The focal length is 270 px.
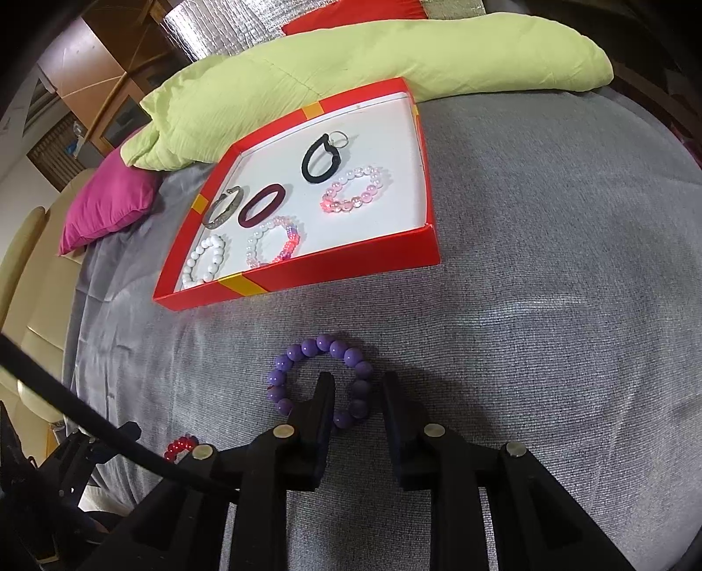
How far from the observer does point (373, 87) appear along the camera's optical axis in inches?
9.58

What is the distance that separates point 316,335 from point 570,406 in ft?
0.451

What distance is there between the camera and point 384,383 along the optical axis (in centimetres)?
10.8

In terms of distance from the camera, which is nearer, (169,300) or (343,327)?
(343,327)

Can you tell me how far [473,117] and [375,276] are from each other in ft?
0.677

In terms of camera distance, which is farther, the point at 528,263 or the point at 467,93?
the point at 467,93

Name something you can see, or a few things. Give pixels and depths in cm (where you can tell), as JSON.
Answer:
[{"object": "red tray", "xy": [351, 263], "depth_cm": 14.5}, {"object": "purple bead bracelet", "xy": [338, 349]}]

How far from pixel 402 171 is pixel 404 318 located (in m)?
0.117

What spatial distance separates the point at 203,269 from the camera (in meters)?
0.237

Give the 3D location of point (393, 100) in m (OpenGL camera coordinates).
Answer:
(0.046, 0.251, -0.251)

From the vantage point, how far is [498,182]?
15.2 cm

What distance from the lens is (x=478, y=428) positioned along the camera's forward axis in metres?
0.100

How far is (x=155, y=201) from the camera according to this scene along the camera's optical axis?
0.459m

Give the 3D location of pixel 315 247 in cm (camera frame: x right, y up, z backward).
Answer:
(-2.8, 4.2, -17.9)

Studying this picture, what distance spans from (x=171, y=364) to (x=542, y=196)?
322mm

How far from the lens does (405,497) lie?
0.098 m

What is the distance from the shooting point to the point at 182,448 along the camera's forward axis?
0.490 ft
